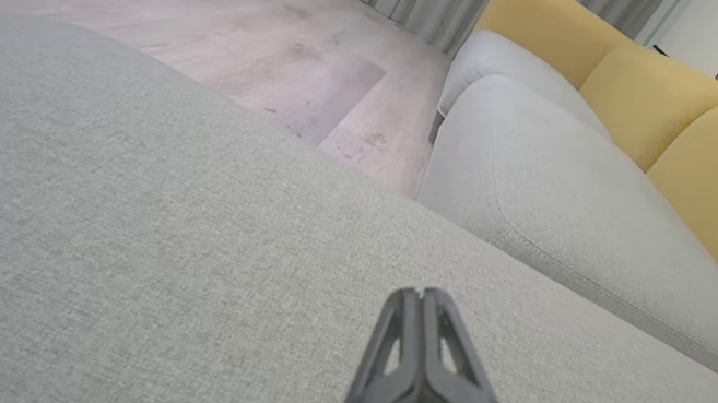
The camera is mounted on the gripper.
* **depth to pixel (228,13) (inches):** 75.6
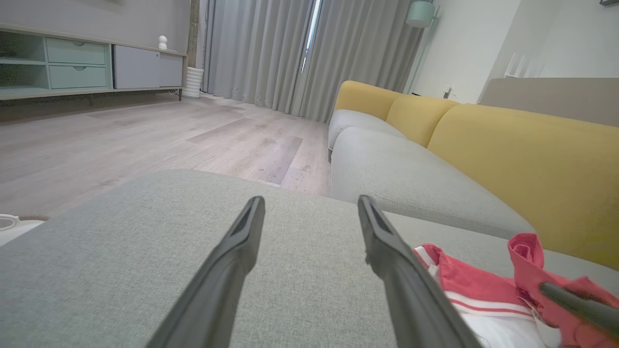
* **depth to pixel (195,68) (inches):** 110.8
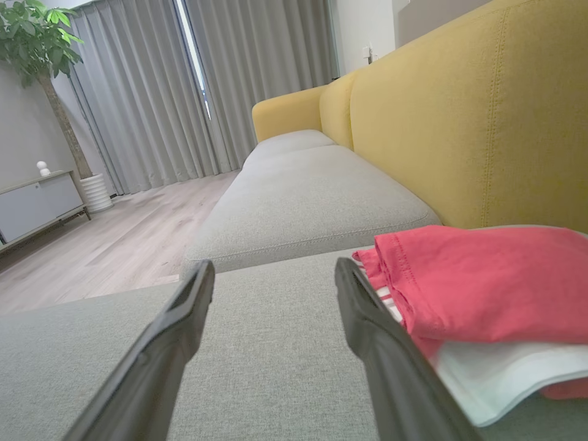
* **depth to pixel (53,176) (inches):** 94.6
